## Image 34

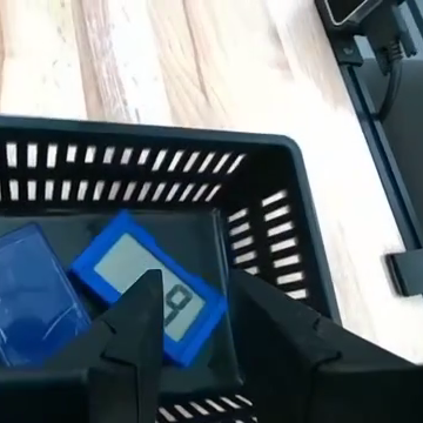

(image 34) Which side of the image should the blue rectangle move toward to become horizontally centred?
right
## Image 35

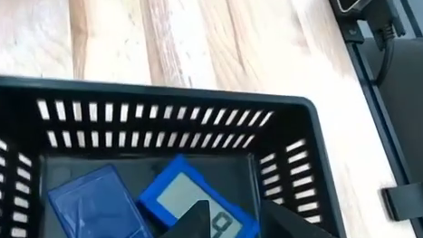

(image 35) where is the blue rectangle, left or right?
left
